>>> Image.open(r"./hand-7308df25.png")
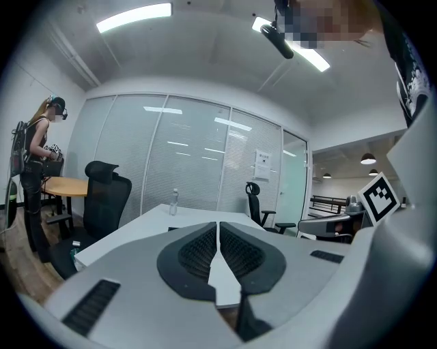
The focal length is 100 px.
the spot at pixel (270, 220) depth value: 1.61 m.
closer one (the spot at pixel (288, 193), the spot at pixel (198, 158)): The spot at pixel (198, 158).
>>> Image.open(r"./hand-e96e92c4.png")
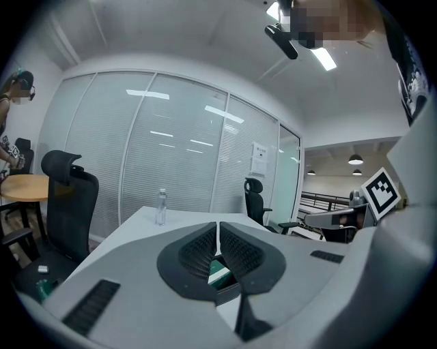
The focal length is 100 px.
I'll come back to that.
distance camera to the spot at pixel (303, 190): 3.54 m.
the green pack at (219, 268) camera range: 0.24 m.
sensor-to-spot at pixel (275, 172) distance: 1.64 m.
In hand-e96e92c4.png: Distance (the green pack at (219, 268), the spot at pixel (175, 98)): 1.58 m.
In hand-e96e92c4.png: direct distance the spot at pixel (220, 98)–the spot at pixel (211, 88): 0.20 m.
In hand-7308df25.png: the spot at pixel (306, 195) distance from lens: 1.86 m.
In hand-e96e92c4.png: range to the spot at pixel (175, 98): 1.07 m.
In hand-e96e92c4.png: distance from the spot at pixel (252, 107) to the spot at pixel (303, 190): 4.08 m.
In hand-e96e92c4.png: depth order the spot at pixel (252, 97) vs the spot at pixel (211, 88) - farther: The spot at pixel (252, 97).
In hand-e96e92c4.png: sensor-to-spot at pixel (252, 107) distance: 1.48 m.
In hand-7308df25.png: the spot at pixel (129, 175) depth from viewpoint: 1.23 m.
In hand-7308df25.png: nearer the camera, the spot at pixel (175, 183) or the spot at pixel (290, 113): The spot at pixel (175, 183).
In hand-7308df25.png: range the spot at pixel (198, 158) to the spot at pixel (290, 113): 2.34 m.
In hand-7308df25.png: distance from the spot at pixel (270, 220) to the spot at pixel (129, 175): 2.37 m.
